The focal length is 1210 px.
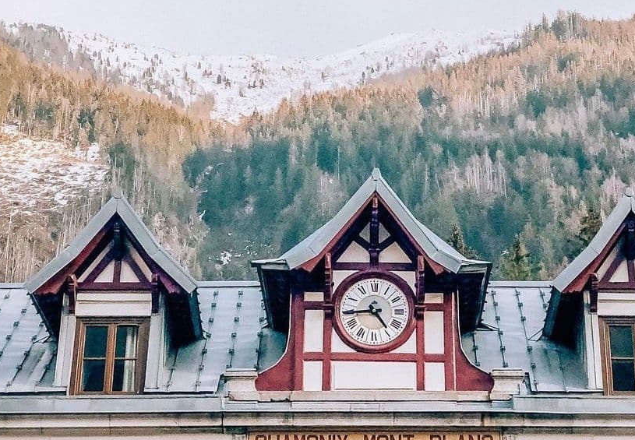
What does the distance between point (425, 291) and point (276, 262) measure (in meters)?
2.50

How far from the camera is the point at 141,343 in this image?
2009 centimetres

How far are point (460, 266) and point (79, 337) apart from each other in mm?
6350

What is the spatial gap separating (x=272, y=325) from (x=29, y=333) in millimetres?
4427

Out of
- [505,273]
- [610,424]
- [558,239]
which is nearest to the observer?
[610,424]

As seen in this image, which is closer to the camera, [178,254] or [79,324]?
[79,324]

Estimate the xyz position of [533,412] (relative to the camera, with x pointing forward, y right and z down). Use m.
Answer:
(18.95, 3.38, 3.01)

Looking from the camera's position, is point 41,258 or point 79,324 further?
point 41,258

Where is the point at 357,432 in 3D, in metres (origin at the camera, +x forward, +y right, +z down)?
(19.13, 0.63, 3.34)

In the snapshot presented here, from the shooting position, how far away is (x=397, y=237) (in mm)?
20090

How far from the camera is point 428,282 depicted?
65.4 ft

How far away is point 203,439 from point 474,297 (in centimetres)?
507

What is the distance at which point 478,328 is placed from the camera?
21.5m

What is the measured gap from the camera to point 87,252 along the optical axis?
2008 centimetres

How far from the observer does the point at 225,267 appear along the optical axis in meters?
77.8

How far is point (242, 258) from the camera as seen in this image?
79356 millimetres

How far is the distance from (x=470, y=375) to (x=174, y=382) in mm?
4849

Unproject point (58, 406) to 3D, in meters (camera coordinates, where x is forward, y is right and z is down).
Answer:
(19.24, -4.05, 2.93)

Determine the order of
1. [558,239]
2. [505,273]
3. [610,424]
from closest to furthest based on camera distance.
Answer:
[610,424]
[505,273]
[558,239]

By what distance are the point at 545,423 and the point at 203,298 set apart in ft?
23.7

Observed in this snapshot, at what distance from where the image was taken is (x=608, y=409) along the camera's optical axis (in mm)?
18986

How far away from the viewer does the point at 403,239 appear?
20.0 m

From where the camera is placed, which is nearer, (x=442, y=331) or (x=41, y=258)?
(x=442, y=331)
